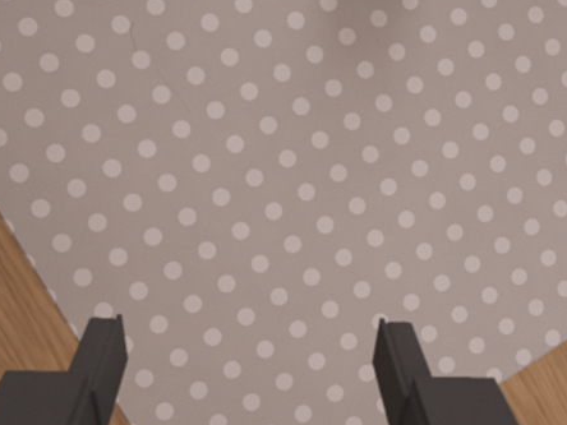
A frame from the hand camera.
[request] What distance is the surface at <385, 137> from the camera at?
1: 26 cm 2: 56 cm 3: 12 cm 4: 6 cm
[reply] 1
[request] The surface at <5, 326> is how far from the camera?
1: 80 cm 2: 9 cm 3: 19 cm 4: 39 cm
[reply] 1
[request] which one is more distant the surface at <507, 54> or the surface at <36, 14>
1: the surface at <36, 14> 2: the surface at <507, 54>
[reply] 2
[request] Report the depth value at the surface at <406, 165>.
1: 27 cm 2: 105 cm 3: 209 cm 4: 53 cm
[reply] 1
[request] How far back from the lens is the surface at <336, 190>?
1: 43 cm 2: 72 cm 3: 26 cm
[reply] 3
[request] From this vantage point, how far off is the surface at <33, 195>?
1: 15 cm 2: 23 cm 3: 7 cm 4: 10 cm
[reply] 2
